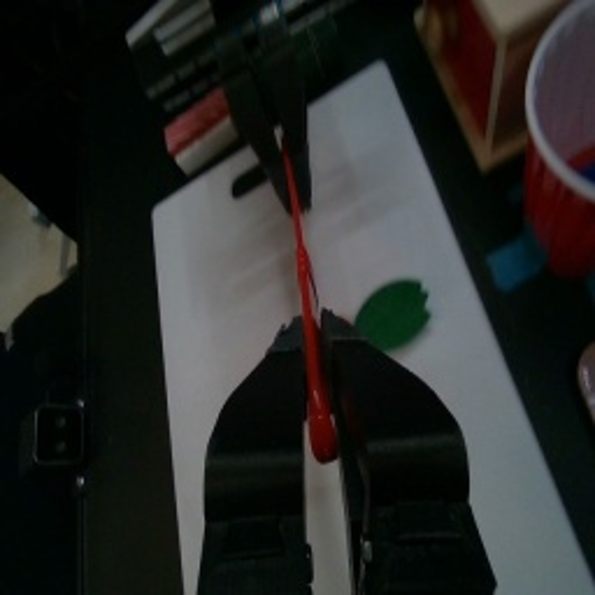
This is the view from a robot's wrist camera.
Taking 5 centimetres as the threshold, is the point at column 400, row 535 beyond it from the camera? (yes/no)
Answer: yes
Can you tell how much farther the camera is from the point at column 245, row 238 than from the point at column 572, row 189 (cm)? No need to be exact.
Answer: about 18 centimetres
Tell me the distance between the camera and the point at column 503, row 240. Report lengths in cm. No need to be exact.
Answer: about 27 centimetres
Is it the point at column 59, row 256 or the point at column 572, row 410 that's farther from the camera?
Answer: the point at column 59, row 256
